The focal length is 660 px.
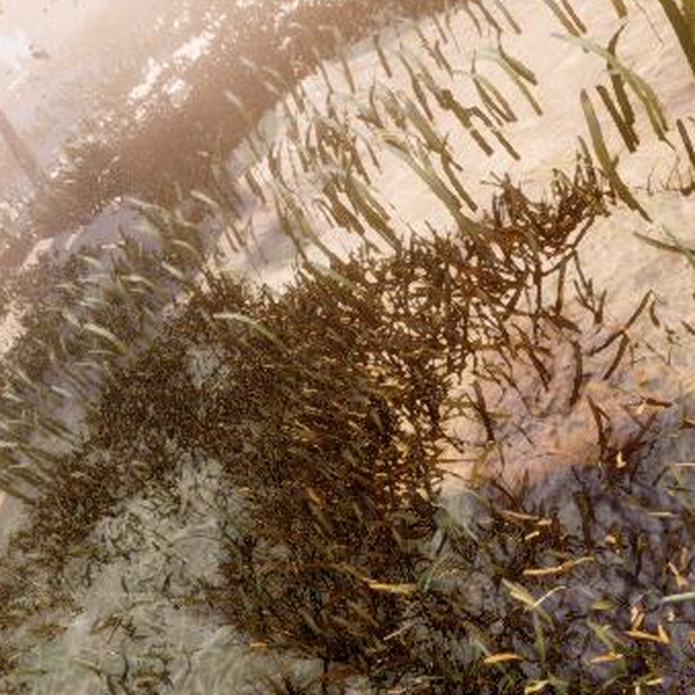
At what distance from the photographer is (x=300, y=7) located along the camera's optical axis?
16.7 m

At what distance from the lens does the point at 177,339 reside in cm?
829

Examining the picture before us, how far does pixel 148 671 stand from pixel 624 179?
501 cm

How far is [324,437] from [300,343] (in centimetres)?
158

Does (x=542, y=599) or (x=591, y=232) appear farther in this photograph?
(x=591, y=232)

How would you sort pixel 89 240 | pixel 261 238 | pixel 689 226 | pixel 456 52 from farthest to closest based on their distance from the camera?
1. pixel 89 240
2. pixel 456 52
3. pixel 261 238
4. pixel 689 226

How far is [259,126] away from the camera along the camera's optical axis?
43.4ft

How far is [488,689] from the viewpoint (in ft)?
11.2

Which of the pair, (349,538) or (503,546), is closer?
(503,546)

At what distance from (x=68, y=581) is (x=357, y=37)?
11.3 metres

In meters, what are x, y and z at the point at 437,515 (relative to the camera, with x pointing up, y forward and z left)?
(-1.07, 4.22, -0.54)

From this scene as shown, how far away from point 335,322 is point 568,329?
2.99 metres

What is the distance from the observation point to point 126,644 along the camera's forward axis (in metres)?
5.47

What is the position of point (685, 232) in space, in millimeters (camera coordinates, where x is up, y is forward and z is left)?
(602, 4015, -1788)

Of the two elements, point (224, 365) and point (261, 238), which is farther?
point (261, 238)

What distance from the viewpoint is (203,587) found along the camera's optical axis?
5.69 m

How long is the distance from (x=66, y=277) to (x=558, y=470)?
13.9 meters

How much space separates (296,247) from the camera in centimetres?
869

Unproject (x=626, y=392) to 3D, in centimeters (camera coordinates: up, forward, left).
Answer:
(-25, 362, -137)

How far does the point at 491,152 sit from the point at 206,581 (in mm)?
4834

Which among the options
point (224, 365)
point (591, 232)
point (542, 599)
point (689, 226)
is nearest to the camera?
point (542, 599)

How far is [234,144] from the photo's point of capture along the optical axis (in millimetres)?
12958

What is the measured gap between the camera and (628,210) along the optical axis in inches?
177
